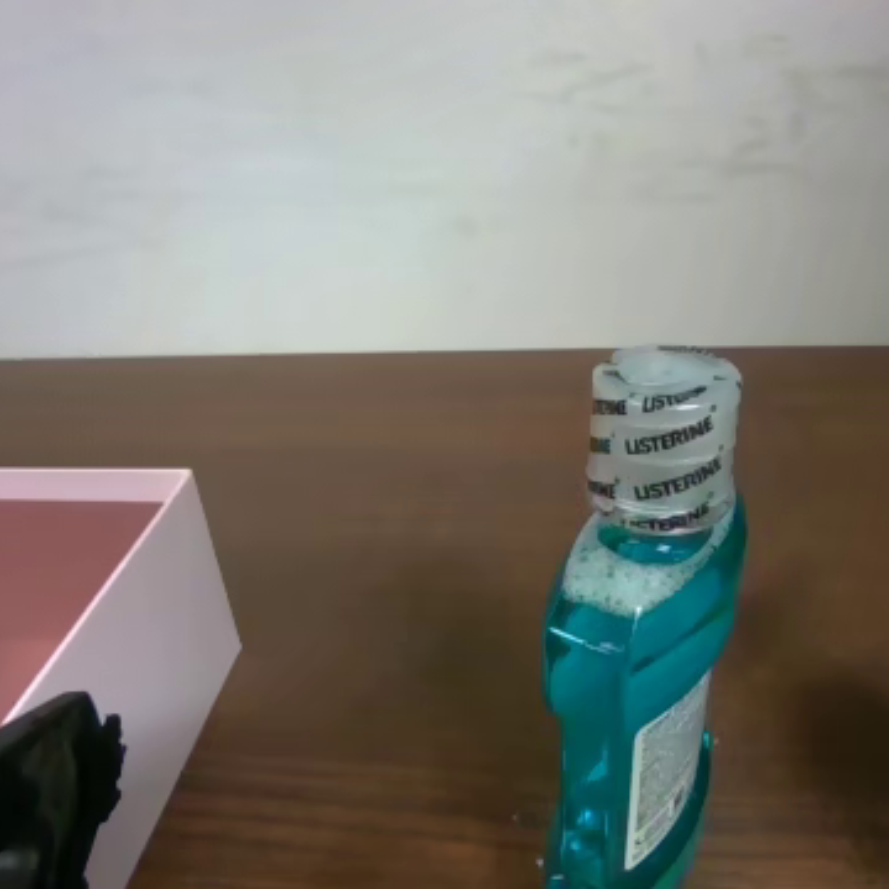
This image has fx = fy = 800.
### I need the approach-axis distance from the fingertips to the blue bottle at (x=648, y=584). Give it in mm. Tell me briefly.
About 75 millimetres along the axis.

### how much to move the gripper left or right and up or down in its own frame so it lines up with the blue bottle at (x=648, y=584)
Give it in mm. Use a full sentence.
The gripper should go 34 millimetres to the right and 30 millimetres down.

